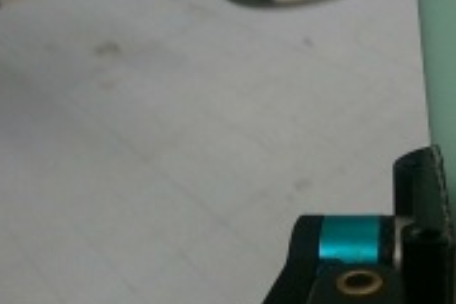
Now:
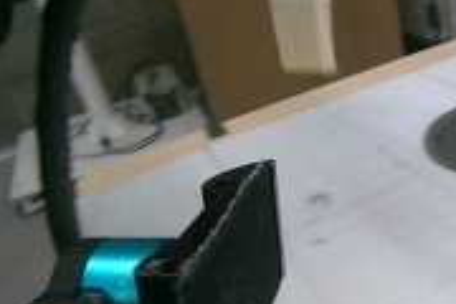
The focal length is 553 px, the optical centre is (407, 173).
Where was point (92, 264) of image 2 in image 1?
on the gripper
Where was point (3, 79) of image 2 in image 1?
out of view
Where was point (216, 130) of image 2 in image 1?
out of view
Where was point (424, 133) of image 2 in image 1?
out of view
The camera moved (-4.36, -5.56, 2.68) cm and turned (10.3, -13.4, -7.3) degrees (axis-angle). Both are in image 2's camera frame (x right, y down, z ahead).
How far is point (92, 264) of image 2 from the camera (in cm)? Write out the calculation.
In image 1: it moves with the camera, so can't triangulate
Depth by eye ≈ 7.6 cm
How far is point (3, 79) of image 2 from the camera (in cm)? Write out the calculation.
In image 1: out of view, so can't triangulate
Depth by eye ≈ 234.0 cm
